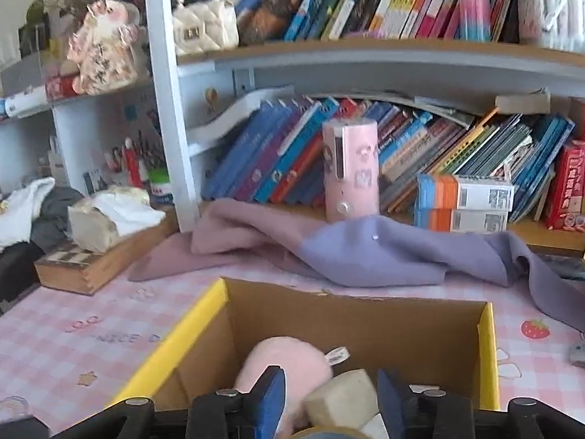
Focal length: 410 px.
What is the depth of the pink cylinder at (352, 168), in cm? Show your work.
Physical size ≈ 8.2 cm
Opposite edges: (324, 170), (378, 168)
Apparent size = sqrt((378 - 324)^2 + (170 - 168)^2) = 54 px
Depth = focal length * physical size / apparent size = 410 * 8.2 / 54 = 62.3 cm
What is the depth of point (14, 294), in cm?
67.3
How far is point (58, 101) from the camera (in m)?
0.765
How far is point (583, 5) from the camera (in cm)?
37.2
